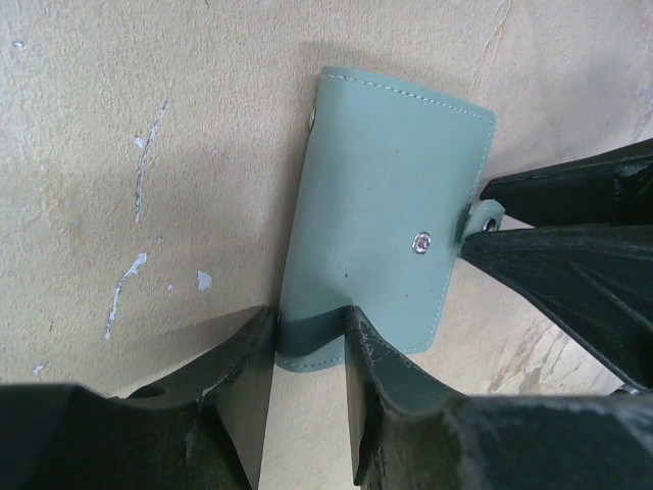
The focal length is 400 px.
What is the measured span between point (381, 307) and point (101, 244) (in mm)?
97

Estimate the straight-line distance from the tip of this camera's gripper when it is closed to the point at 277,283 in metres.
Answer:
0.017

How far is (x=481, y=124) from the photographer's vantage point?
0.481 feet

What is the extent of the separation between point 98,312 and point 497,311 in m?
0.207

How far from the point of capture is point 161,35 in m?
0.105

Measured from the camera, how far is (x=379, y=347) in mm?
101

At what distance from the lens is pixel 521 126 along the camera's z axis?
0.625 feet

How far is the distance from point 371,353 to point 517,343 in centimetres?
20.5

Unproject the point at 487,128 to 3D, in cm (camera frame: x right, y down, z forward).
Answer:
(5.9, -4.5, 14.9)

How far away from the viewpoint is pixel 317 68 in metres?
0.129

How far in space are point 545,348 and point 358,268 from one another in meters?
0.217

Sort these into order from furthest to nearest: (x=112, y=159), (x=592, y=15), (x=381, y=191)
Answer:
(x=592, y=15) → (x=381, y=191) → (x=112, y=159)

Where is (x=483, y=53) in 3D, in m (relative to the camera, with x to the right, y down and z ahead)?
(0.063, -0.081, 0.163)

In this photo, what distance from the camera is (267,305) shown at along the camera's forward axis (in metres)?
0.151

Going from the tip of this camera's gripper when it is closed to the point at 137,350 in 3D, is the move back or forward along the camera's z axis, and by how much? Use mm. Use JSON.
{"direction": "back", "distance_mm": 18}

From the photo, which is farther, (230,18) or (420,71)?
(420,71)

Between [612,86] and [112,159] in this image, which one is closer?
[112,159]

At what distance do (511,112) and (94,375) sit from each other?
0.653 ft

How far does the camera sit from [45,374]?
11.8 cm

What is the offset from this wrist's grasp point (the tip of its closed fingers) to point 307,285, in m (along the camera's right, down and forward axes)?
(0.000, -0.012, -0.012)

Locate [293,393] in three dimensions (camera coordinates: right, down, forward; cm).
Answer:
(-1.7, 6.3, 17.3)

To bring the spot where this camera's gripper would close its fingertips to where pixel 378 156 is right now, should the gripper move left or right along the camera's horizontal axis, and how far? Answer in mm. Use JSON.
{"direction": "right", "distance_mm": 23}

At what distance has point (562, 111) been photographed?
0.203 m

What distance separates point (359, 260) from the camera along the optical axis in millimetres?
140

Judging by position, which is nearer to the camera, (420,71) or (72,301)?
(72,301)

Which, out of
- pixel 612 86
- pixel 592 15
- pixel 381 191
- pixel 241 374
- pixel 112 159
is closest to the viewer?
pixel 241 374

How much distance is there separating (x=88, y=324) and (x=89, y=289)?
0.012 meters
